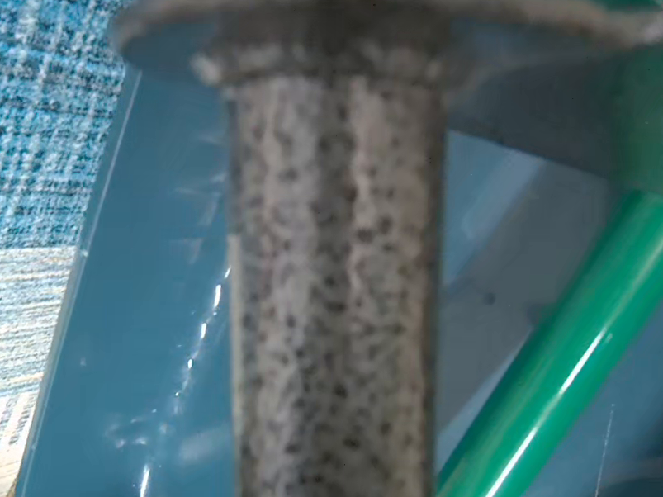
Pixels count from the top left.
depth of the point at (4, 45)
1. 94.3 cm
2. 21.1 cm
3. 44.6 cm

2

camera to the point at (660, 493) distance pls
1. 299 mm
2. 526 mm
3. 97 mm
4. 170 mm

4

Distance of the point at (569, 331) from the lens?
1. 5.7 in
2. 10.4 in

1

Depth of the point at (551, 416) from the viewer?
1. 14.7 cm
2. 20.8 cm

1

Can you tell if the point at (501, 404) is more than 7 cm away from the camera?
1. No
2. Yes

2

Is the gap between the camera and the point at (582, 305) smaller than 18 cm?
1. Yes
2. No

1

